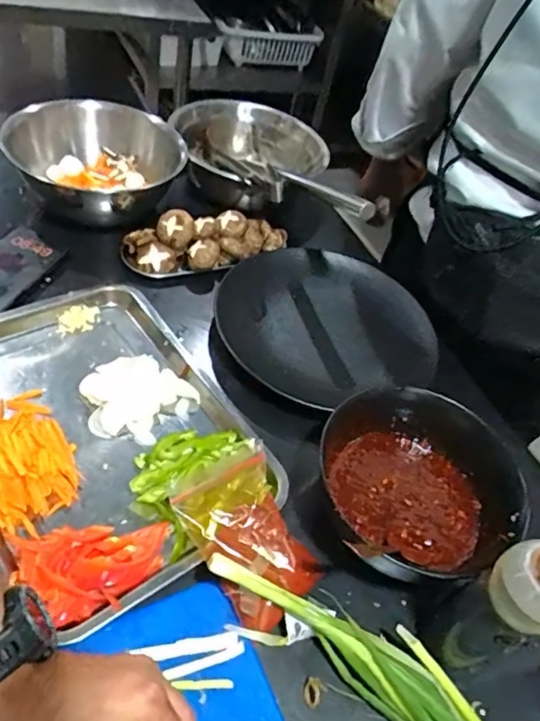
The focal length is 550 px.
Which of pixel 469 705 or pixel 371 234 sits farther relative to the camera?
pixel 371 234

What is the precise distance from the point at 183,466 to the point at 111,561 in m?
0.102

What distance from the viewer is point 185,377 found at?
605 millimetres

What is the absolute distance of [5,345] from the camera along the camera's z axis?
0.591 m

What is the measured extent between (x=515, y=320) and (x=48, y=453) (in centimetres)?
54.2

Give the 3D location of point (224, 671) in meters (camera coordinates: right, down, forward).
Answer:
(-0.034, 0.238, 0.419)

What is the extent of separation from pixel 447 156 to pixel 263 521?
1.739 feet

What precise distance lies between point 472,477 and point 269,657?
0.866ft

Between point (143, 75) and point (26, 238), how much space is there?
1.219 metres

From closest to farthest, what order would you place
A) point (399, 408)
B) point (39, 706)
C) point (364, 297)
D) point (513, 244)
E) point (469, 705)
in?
point (39, 706) → point (469, 705) → point (399, 408) → point (513, 244) → point (364, 297)

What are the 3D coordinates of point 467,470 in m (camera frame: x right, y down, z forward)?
(0.201, 0.111, 0.558)

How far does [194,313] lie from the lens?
2.235ft

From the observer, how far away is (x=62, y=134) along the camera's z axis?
77.2 cm

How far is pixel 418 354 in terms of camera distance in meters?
0.683

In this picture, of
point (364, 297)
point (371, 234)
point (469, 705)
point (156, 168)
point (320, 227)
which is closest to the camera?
point (469, 705)

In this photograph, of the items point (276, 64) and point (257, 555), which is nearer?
point (257, 555)

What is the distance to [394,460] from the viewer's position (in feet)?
1.830

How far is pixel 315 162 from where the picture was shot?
0.882 metres

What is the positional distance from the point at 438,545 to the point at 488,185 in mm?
433

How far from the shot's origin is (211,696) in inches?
16.17

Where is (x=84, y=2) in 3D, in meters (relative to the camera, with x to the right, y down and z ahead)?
(-0.388, -0.748, 1.146)

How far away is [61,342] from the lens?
608mm

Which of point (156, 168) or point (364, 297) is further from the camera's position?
point (156, 168)
